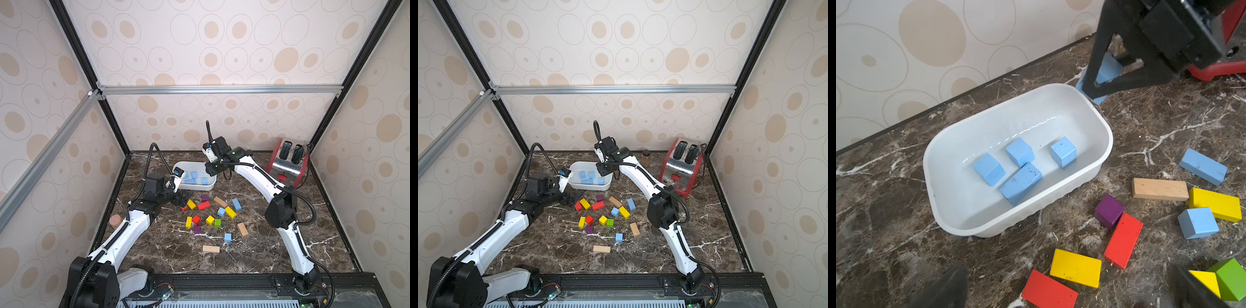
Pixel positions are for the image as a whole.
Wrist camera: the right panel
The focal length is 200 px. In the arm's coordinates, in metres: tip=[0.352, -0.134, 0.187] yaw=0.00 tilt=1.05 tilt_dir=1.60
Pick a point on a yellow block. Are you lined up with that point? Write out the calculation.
Yellow block: at (1076, 267)
Where the gripper would land if lowered vertically: (1077, 290)
Error right in the picture ≈ 0.000 m
Error up in the picture ≈ 0.022 m
Picture right, in the arm's axes = (cos(yaw), sin(yaw)) = (cos(0.00), sin(0.00)) = (1.000, 0.000)
Picture up, in the arm's axes = (-sin(yaw), cos(yaw)) = (0.000, 1.000)
Move = error right × picture right + error up × picture up = 0.000 × (1.000, 0.000) + 0.022 × (0.000, 1.000) = (0.000, 0.022) m
Target = tip + move = (0.352, -0.134) + (0.000, 0.022) = (0.352, -0.112) m
Distance to move = √(0.000² + 0.022²) = 0.022 m
Lined up (within 0.02 m)? 0.022 ≥ 0.02, so no
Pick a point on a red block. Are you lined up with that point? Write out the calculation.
Red block: at (1049, 295)
Where the gripper would land if lowered vertically: (1077, 290)
Error right in the picture ≈ -0.031 m
Error up in the picture ≈ -0.005 m
Picture right, in the arm's axes = (cos(yaw), sin(yaw)) = (cos(0.00), sin(0.00)) = (1.000, 0.000)
Picture up, in the arm's axes = (-sin(yaw), cos(yaw)) = (0.000, 1.000)
Move = error right × picture right + error up × picture up = -0.031 × (1.000, 0.000) + (-0.005) × (0.000, 1.000) = (-0.031, -0.005) m
Target = tip + move = (0.352, -0.134) + (-0.031, -0.005) = (0.321, -0.139) m
Distance to move = √((-0.031)² + (-0.005)²) = 0.031 m
Lined up (within 0.02 m)? 0.031 ≥ 0.02, so no
